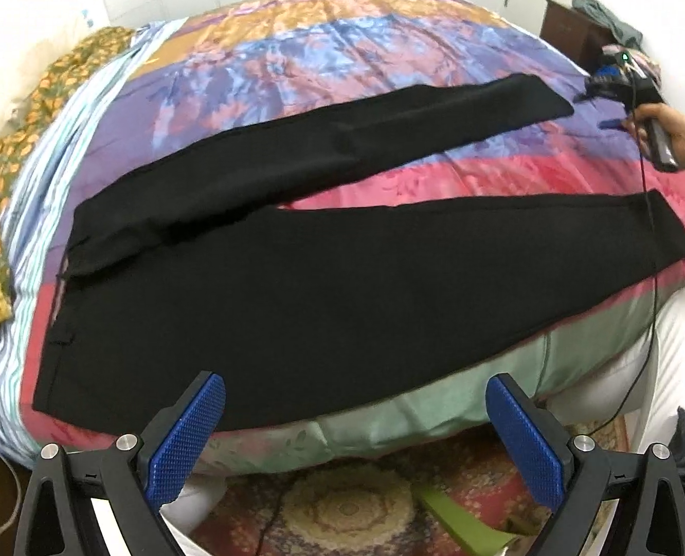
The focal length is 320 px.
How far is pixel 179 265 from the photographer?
30.3 cm

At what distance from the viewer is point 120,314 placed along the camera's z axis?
0.283 m

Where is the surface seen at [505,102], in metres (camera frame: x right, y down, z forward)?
(0.273, -0.300, 0.424)

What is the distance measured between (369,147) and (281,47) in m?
0.483

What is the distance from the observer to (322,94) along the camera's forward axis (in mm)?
468

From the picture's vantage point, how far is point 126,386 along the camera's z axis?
9.58 inches

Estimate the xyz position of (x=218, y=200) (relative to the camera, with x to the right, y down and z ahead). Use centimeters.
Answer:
(-14.0, -8.8, 33.1)

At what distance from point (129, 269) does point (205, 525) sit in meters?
0.650

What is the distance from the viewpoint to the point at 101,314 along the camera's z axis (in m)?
0.286

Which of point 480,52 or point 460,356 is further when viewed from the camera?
point 480,52

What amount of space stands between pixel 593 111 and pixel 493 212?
1.545ft

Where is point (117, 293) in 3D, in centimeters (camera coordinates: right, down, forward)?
(-25.9, 1.6, 29.7)

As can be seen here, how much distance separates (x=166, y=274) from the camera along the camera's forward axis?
0.300 metres

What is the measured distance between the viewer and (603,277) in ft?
0.806

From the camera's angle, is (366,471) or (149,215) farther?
(366,471)

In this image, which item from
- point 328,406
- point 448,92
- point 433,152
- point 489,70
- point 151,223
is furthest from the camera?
point 489,70

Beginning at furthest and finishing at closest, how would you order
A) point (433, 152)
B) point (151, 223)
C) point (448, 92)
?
1. point (448, 92)
2. point (433, 152)
3. point (151, 223)

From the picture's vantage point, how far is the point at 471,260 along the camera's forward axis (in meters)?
0.277

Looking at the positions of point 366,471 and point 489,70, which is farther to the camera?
point 366,471

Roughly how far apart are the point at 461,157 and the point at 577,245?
0.188 meters

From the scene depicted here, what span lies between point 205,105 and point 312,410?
0.553 meters

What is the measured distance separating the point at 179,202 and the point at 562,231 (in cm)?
44.2

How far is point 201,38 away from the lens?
74.9 cm
